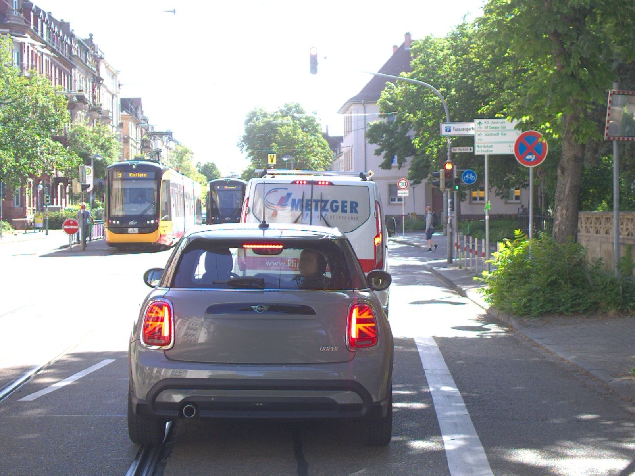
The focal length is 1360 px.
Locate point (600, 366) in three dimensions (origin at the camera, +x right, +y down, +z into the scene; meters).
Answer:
(2.95, 1.33, 14.19)

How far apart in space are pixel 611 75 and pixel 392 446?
1366 cm

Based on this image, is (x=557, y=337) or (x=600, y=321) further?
(x=600, y=321)

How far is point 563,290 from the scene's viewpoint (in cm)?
2021

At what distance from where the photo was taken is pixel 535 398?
38.8ft

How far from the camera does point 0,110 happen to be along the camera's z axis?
78.4 metres

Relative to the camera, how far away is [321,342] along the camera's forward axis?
27.3 ft

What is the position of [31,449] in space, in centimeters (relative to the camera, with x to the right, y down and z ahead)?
(-183, 134, 869)

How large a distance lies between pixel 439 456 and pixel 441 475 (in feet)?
1.72

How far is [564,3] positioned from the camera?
787 inches

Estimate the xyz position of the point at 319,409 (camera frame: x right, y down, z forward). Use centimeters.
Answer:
(1, 103, 821)

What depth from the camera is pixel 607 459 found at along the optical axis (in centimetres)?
891

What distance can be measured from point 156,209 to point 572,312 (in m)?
33.2

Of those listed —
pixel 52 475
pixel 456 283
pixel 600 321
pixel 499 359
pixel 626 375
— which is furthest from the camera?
pixel 456 283

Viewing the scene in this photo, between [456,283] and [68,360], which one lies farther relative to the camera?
[456,283]

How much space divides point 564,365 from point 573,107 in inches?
290

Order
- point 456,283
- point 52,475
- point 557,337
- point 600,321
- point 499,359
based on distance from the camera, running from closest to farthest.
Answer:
1. point 52,475
2. point 499,359
3. point 557,337
4. point 600,321
5. point 456,283

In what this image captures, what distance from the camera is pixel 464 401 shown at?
1128cm

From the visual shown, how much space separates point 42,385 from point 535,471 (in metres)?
5.34

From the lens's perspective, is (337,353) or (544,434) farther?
(544,434)

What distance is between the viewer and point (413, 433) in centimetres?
952

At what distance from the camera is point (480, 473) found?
811cm

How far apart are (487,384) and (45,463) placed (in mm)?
5375
